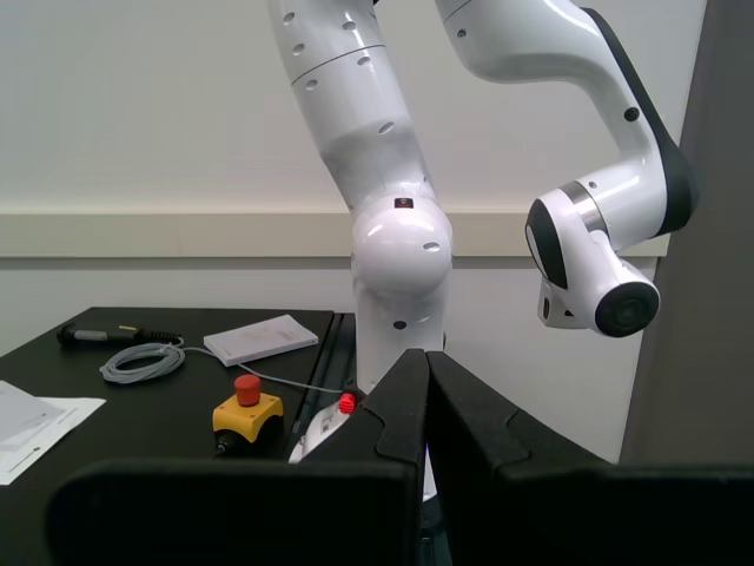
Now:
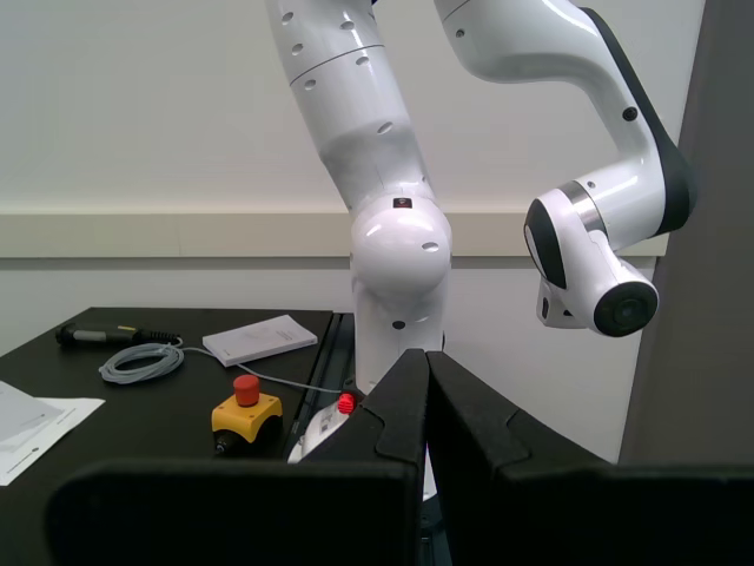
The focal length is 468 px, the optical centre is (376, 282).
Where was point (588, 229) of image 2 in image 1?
moved
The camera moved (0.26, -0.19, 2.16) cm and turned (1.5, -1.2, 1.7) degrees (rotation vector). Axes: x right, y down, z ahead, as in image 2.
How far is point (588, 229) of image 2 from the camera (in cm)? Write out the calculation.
Same point in image 1: it moved, so can't triangulate
Estimated depth ≈ 31.8 cm
